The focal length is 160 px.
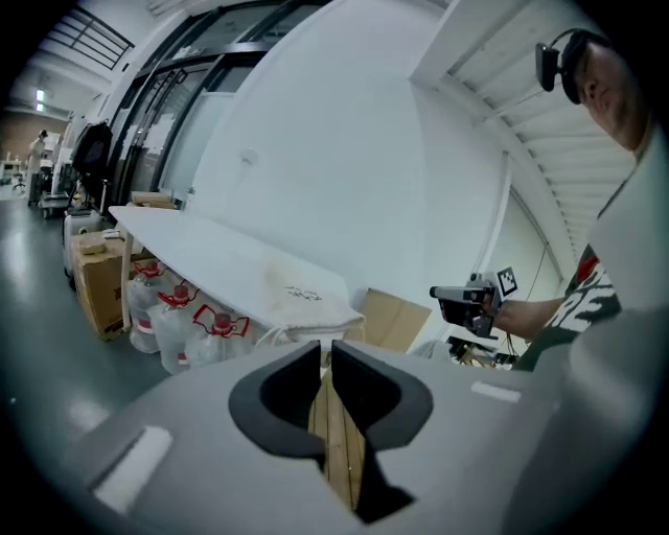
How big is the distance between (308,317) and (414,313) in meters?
1.085

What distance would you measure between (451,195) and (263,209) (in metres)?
1.336

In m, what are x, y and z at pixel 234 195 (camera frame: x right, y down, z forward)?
(-0.651, -0.461, 0.924)

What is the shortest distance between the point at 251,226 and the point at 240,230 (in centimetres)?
8.4

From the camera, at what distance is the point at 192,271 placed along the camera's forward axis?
12.22 inches

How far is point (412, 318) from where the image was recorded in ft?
3.644

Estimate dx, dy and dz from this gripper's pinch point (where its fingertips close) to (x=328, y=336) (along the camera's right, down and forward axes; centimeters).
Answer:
(-1.2, 10.0, 20.2)

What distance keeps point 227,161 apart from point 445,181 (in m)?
1.572

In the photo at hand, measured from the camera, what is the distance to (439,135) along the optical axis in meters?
0.853

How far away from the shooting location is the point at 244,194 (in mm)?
927

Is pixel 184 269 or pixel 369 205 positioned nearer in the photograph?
pixel 184 269

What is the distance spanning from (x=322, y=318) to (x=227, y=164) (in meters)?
1.202

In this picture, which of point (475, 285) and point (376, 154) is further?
point (376, 154)

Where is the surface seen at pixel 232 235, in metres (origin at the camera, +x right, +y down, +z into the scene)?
(-0.545, -0.156, 0.786)

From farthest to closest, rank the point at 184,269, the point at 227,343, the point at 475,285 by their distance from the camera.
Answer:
the point at 227,343 → the point at 184,269 → the point at 475,285

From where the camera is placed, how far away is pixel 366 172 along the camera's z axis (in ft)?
3.014

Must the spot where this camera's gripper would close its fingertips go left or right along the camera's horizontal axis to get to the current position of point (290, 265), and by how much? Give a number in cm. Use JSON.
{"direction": "left", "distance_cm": 18.4}

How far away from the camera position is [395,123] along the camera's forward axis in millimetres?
843

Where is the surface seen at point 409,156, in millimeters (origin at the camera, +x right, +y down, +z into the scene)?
(538, -741, 894)

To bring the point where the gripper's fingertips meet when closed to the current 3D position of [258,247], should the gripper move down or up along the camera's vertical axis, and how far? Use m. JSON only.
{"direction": "up", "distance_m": 0.141}

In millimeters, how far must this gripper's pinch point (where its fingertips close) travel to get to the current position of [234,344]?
607

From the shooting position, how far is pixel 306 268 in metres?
0.756

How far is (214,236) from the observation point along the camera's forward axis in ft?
2.080

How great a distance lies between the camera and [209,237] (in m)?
0.590

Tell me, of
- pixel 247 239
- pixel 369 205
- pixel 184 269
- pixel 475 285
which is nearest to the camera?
pixel 475 285

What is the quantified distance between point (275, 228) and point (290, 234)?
0.105m

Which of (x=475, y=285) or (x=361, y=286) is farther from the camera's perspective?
(x=361, y=286)
